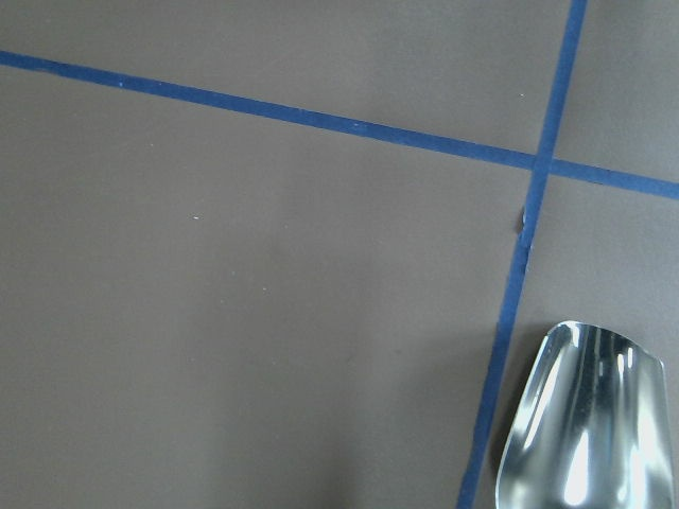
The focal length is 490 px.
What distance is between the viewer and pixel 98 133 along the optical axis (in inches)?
13.24

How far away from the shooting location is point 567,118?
314 mm

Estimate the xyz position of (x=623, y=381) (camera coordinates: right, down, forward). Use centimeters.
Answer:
(17.1, 7.8, 29.7)

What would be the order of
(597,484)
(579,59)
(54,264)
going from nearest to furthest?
(597,484), (579,59), (54,264)

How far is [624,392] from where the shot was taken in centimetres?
29.6

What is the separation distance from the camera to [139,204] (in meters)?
0.33

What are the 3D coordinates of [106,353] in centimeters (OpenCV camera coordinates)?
(-15.8, 6.8, 33.1)

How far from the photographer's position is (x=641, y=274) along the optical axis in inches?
12.15

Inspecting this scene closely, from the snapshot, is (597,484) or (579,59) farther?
(579,59)

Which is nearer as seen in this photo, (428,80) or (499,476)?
(499,476)

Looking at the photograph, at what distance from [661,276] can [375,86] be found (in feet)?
0.72

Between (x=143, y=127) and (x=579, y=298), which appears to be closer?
(x=579, y=298)

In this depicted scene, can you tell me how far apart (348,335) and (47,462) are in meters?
0.22

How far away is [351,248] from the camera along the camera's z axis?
322mm

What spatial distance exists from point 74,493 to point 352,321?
0.728ft

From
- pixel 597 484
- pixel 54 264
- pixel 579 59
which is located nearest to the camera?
pixel 597 484

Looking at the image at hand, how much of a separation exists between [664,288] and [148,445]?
350 millimetres

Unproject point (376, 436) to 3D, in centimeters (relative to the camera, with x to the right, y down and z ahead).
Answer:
(2.3, 11.9, 31.7)

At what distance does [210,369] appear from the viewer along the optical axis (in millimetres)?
326

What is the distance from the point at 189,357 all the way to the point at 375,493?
0.493ft

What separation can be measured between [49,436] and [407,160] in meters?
0.30

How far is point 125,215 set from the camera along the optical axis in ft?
1.09

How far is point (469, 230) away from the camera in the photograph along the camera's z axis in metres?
0.32
